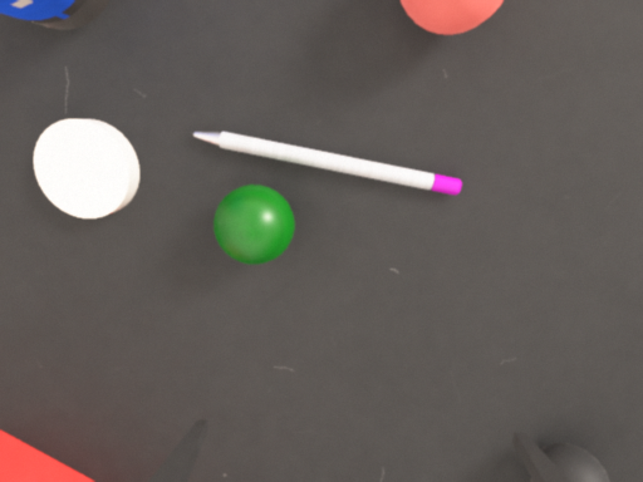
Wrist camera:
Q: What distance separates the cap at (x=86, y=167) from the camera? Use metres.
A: I'd estimate 0.221 m.
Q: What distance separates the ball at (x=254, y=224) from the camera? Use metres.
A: I'd estimate 0.194 m.
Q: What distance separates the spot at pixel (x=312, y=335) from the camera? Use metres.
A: I'd estimate 0.250 m.
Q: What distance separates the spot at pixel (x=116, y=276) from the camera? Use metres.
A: I'd estimate 0.250 m.
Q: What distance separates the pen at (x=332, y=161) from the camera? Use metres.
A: I'd estimate 0.214 m.
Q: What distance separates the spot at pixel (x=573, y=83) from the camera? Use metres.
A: I'd estimate 0.203 m.
